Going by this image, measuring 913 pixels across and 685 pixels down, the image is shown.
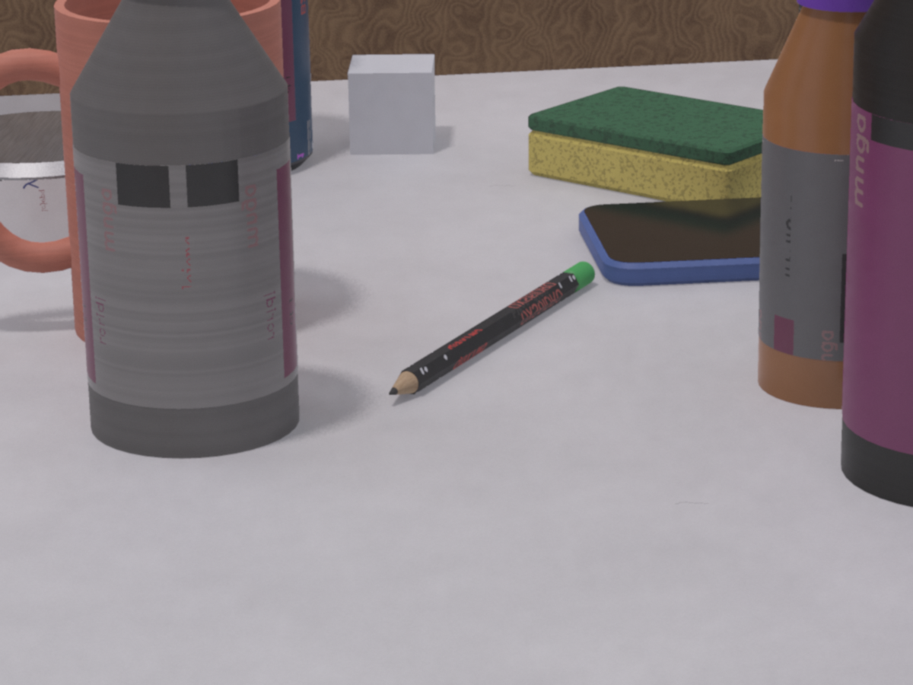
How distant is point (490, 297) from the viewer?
904 millimetres

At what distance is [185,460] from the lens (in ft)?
2.510

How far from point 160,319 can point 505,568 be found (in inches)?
5.16

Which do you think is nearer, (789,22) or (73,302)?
(73,302)

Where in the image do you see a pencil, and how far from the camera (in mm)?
[492, 329], 852 mm

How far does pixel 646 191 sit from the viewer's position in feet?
3.329

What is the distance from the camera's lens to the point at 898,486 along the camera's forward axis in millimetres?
724

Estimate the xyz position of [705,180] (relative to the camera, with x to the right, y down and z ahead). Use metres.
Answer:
(0.092, -0.059, 0.996)

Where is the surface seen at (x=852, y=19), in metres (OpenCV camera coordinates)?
(0.112, -0.092, 0.769)

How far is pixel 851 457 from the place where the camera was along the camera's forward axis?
2.423ft

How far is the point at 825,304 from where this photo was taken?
78.6cm

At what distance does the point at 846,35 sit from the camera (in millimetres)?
769

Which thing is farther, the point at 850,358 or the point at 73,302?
the point at 73,302

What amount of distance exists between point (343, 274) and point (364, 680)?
0.320 meters

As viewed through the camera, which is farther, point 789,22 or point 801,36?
point 789,22

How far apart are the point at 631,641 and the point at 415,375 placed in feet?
0.602

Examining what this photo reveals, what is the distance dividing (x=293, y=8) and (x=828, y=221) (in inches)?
12.78

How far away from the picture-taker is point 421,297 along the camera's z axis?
905 millimetres
